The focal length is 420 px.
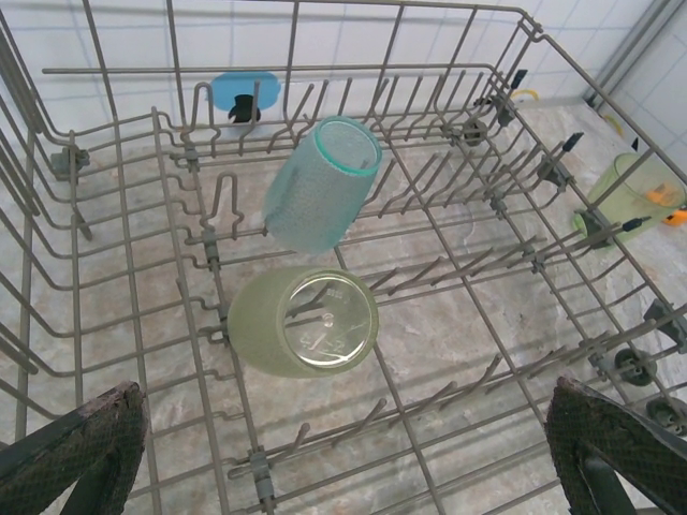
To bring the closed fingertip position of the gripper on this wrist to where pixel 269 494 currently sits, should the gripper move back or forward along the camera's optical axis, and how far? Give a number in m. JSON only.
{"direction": "forward", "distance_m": 0.172}

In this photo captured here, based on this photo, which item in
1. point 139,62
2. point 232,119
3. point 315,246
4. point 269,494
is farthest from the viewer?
point 232,119

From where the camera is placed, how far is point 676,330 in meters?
0.356

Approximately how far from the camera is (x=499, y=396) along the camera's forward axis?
37.2 cm

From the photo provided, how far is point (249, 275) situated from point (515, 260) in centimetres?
28.4

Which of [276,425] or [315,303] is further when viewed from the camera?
[276,425]

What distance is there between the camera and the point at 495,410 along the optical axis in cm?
36.4

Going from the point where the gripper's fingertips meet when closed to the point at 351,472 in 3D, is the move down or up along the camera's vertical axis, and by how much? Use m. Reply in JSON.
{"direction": "down", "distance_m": 0.124}

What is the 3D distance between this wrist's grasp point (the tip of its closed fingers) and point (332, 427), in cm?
25.4

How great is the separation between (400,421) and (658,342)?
12.18 inches

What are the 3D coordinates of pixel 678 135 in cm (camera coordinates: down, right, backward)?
(-19.8, 53.8, -66.4)

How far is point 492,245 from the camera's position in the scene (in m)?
0.475

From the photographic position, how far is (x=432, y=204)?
1.534 feet

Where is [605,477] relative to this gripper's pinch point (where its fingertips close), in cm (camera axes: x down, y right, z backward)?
(1.0, 5.0, 1.4)

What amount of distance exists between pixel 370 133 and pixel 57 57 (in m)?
0.320

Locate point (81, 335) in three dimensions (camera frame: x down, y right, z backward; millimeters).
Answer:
(60, -208, -332)

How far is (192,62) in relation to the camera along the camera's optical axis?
17.80 inches

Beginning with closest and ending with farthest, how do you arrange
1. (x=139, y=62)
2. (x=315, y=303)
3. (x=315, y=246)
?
(x=315, y=303) < (x=315, y=246) < (x=139, y=62)

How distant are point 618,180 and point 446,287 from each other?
0.186m

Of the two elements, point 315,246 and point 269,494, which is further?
point 315,246

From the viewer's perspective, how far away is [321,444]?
31.6cm

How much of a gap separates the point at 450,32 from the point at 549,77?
0.805 feet

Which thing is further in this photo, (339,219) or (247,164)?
(247,164)

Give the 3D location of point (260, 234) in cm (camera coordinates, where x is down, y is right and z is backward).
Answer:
(-2.5, -8.1, -41.8)

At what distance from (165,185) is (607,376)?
41.0cm

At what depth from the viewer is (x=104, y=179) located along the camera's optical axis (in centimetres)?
41.6

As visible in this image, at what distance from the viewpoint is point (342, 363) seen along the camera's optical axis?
223 millimetres
